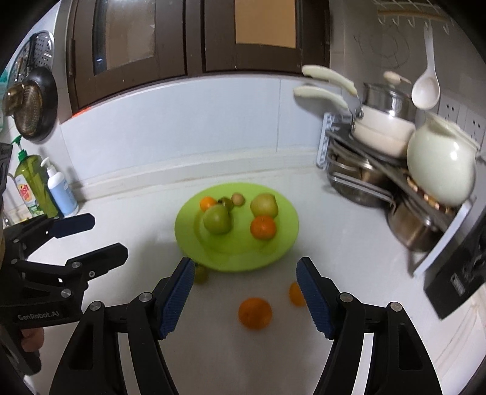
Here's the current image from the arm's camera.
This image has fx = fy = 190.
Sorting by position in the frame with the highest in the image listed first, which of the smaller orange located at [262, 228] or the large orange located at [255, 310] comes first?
the smaller orange
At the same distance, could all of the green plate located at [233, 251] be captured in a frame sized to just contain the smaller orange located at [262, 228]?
no
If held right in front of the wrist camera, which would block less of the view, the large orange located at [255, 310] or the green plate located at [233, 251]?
the large orange
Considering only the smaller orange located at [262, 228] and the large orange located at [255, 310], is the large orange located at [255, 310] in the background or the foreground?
the foreground
